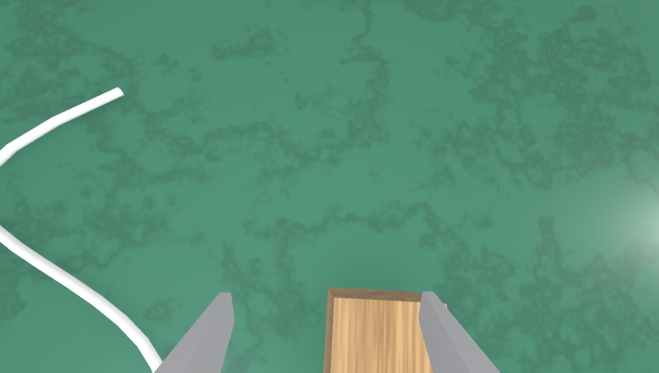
The distance from the camera to the cube seen at 374,332 comes out to 11.3 cm.
The distance from the camera to the spot at 111,290 is 15.0 cm.
Measured in 3D, the distance from the cube seen at 374,332 to the spot at 557,163 is 15.0 cm.
In this photo, of the spot at 618,13 and the spot at 557,163, the one closer to the camera is the spot at 557,163.
The z-distance from the camera to the spot at 625,322 is 16.1 cm.
The direct distance between the spot at 145,157 and the spot at 403,167 works out to 14.1 cm.
By my estimate, the spot at 145,157 is 16.6 cm from the camera.
From the lens, the spot at 403,167 is about 17.3 cm away.
